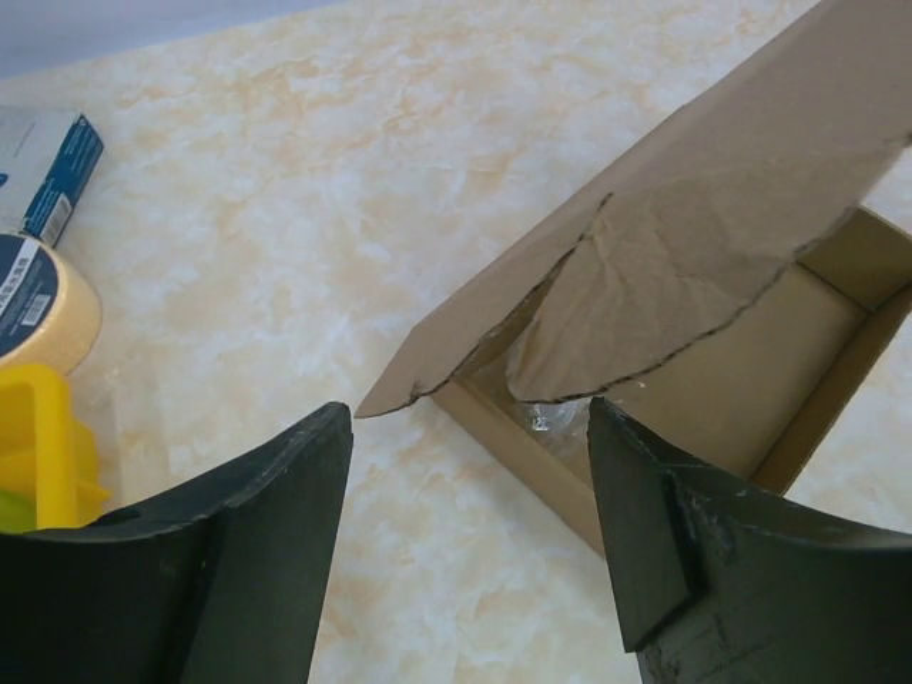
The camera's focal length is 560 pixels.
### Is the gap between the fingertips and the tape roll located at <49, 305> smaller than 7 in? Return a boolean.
false

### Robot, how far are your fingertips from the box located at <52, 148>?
That's about 396 mm.

